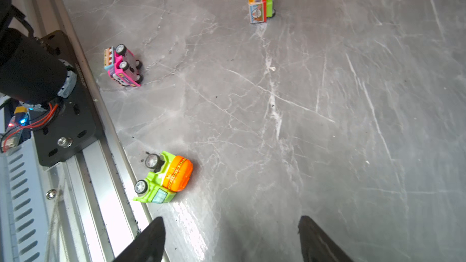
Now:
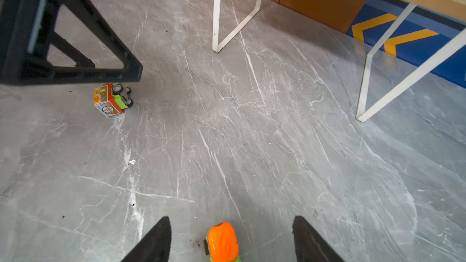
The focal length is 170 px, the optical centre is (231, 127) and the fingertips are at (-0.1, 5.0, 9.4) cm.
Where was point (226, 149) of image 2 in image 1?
[378, 80]
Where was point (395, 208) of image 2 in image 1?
out of view
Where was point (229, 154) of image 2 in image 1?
[382, 87]
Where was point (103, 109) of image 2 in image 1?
[253, 12]
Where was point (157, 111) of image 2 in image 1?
[299, 26]
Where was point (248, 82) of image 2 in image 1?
[421, 9]
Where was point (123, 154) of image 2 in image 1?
[264, 60]
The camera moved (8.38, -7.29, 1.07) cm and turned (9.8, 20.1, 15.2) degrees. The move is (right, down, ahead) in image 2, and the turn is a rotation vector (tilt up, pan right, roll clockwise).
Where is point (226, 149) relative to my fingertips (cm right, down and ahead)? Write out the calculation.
Same point in image 1: (378, 80)
Lens distortion: small
Corrected for the turn = (378, 80) rotated by (-9.8, -20.1, -15.2) degrees = (283, 94)
Disparity in x = 283 - 226 = 57 px
Pixels from centre = 283 - 231 = 52 px
Depth = (focal length * move right - pixels from centre * move ahead) / disparity = (170 * 8.38 - 52 * 1.07) / 57 = (1424.6 - 55.64) / 57 = 1368.96 / 57 = 24.0 cm
Right of the camera ~ -0.8 cm
Down from the camera ~ 2.8 cm
From the fingertips = (right, down, depth) - fingertips = (-0.8, 2.8, 24.0) - (-0.1, 5.0, 9.4) = (-0.7, -2.2, 14.6) cm
Between the fingers? no
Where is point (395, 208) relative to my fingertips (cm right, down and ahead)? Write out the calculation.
Same point in image 1: out of view, so can't triangulate
Depth by eye ~ 22.1 cm
Right of the camera ~ 21.4 cm
Down from the camera ~ 9.8 cm
From the fingertips = (right, down, depth) - fingertips = (21.4, 9.8, 22.1) - (-0.1, 5.0, 9.4) = (21.5, 4.8, 12.7) cm
Between the fingers? no
